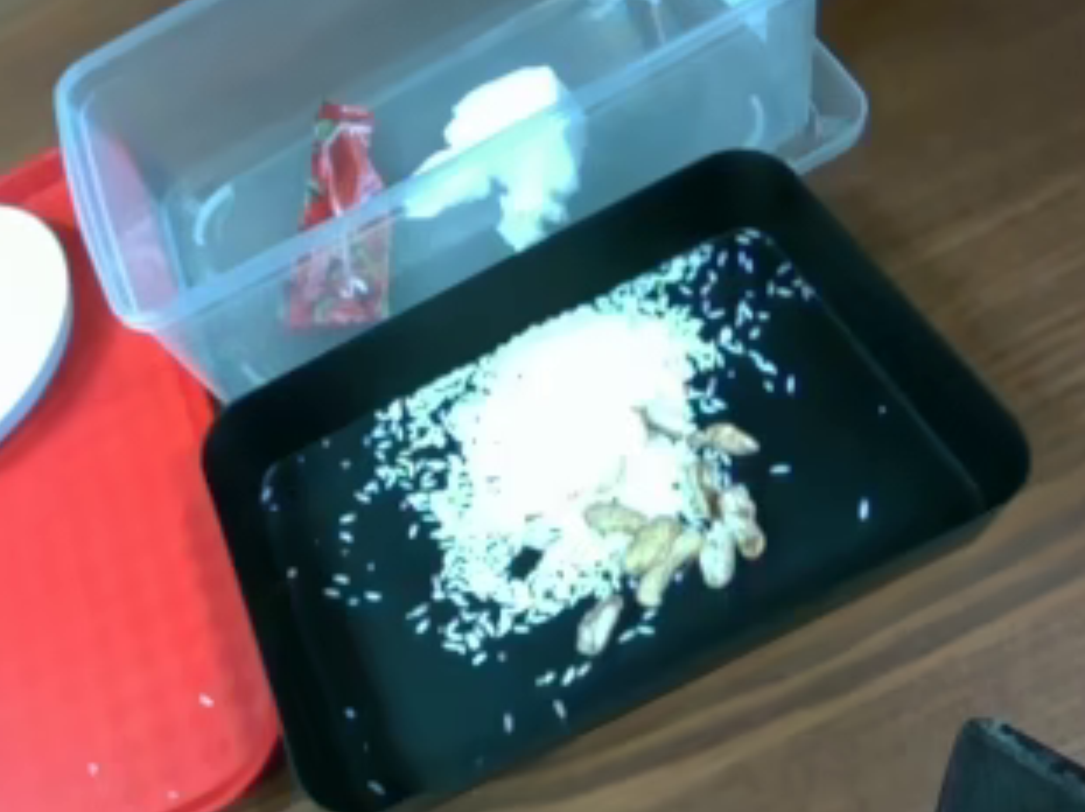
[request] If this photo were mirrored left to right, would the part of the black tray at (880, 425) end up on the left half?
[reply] yes
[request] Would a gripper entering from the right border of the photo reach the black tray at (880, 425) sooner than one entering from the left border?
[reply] yes
